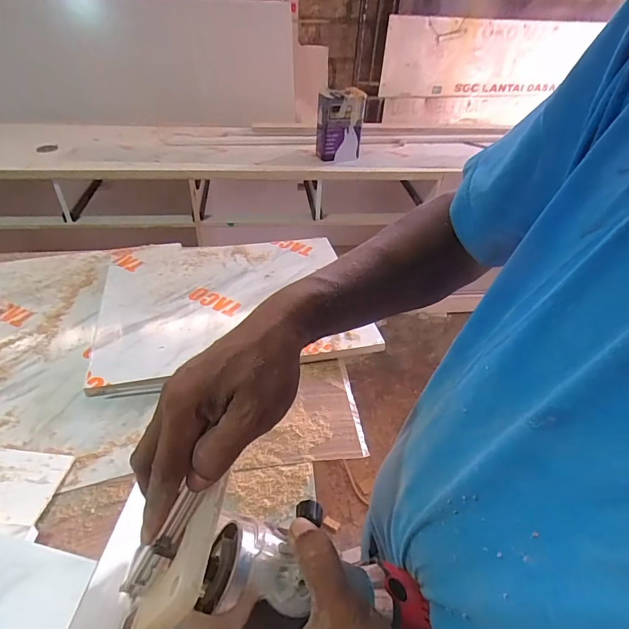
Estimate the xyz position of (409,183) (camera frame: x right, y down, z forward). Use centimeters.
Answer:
(41.4, -57.0, 180.5)

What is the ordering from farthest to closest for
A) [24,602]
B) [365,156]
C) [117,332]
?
1. [365,156]
2. [117,332]
3. [24,602]

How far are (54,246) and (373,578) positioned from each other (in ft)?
6.639

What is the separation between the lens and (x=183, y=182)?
1606 mm

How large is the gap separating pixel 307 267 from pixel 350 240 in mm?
1111

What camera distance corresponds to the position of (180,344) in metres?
0.725

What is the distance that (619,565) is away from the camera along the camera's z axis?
0.533ft

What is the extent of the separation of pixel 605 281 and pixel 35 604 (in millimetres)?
554

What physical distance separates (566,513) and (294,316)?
176mm

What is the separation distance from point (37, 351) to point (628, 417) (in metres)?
0.827

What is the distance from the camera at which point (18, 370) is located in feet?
2.271

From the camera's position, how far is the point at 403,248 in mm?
327

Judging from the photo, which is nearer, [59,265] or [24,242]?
[59,265]

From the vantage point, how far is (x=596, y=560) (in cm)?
17.1

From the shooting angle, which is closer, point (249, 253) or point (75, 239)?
point (249, 253)

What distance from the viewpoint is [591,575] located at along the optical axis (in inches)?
6.74

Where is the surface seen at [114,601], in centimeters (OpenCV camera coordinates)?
(-13.4, 19.2, 27.7)

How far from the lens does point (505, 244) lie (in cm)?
31.3

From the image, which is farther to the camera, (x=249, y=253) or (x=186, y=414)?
(x=249, y=253)

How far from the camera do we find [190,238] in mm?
1792

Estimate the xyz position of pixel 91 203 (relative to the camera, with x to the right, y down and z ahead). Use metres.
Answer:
(-0.939, -0.470, 1.745)

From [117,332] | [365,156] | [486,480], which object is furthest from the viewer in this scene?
[365,156]

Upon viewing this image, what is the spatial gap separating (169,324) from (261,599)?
0.588 metres
